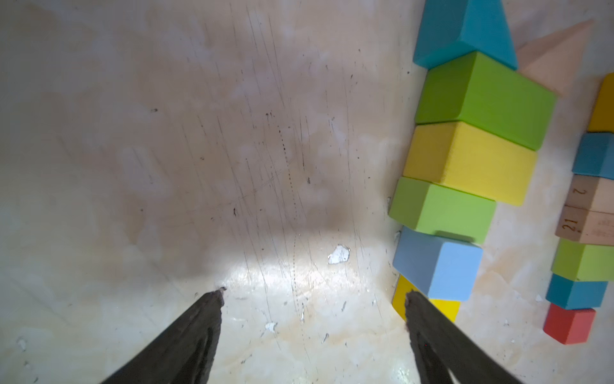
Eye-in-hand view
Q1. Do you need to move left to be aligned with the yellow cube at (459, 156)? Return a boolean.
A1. False

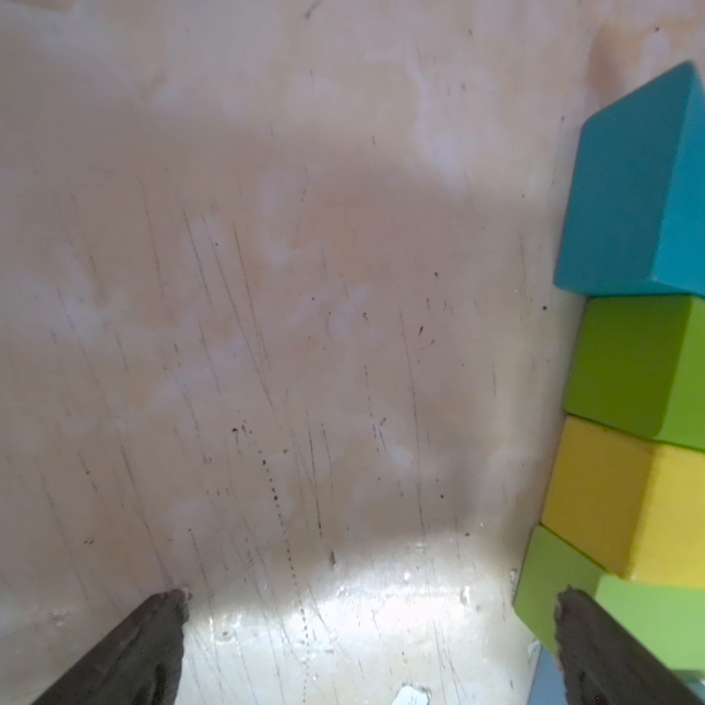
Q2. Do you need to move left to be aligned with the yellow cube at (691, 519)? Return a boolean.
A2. False

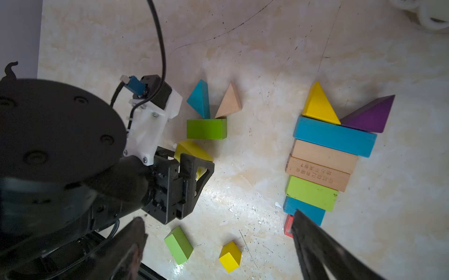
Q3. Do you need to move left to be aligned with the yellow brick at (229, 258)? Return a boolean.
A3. False

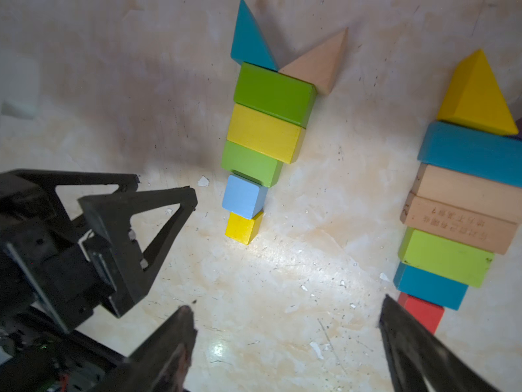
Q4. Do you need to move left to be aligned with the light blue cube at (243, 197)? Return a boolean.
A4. True

